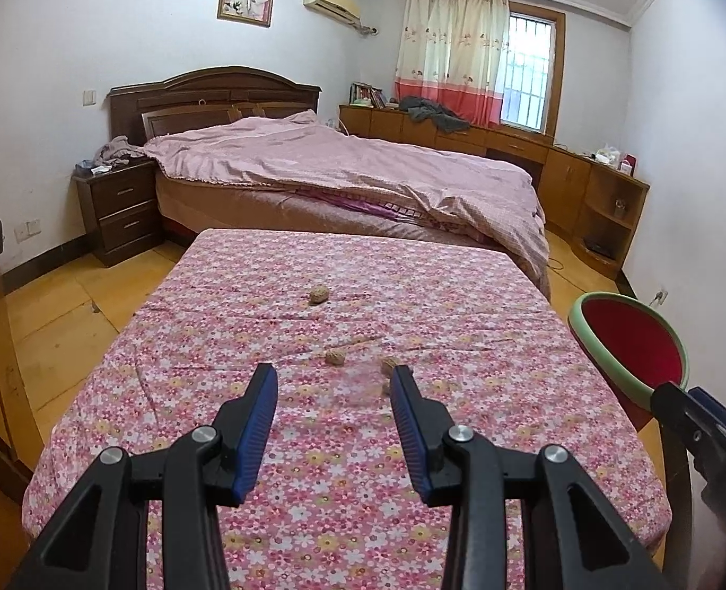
What distance separates point 554,99 from the camera (feet)? Write numbers in words.
Eight feet
What distance separates point 82,120 from the camera (feet)? Write numbers in words.
Four feet
What distance separates point 235,327 from the camera (feet)? Write numbers in words.
One foot
What distance separates point 417,124 from the camera (feet)? Write numbers in words.
Ten feet
What distance separates point 118,227 from the camera (feet)? Write numbers in words.
Four feet
What distance separates point 438,254 from the camera (feet)? Write numbers in words.
Two feet
Please compute the straight-line distance between point 118,227 and point 438,254. Give it in feet. Write numbers in words.
Five feet
